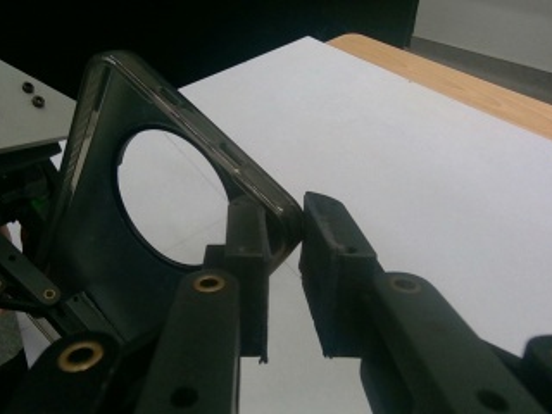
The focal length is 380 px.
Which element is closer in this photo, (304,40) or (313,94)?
(313,94)

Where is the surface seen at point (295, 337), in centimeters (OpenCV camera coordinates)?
(1.3, 9.1, 26.4)

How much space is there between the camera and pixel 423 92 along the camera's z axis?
1.552 feet

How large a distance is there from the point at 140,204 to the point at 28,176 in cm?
18.1

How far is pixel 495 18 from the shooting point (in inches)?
62.40

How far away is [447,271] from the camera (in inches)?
11.68

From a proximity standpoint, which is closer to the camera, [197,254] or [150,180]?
[197,254]

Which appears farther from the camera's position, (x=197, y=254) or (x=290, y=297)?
(x=197, y=254)

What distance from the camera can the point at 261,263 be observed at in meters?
0.076

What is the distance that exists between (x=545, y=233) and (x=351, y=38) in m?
0.453

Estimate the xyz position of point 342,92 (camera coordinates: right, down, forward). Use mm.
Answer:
(84, -146, 485)

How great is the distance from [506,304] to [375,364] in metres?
0.255

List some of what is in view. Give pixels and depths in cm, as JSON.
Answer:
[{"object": "phone case", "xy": [142, 207], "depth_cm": 35.9}]

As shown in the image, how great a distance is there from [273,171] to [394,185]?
0.118 m

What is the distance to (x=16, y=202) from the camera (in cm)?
17.8

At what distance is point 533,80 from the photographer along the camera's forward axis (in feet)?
5.227

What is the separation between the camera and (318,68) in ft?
1.741

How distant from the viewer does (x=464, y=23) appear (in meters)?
1.681
